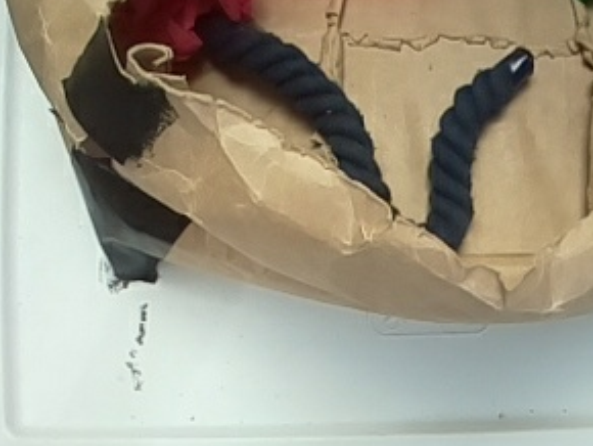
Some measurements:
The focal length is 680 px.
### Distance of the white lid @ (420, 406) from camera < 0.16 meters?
Nope.

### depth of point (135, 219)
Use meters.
0.237 meters.

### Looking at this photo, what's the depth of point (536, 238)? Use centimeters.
27.1 centimeters.

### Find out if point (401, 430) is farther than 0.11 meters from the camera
Yep.

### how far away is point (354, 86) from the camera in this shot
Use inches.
11.4 inches.

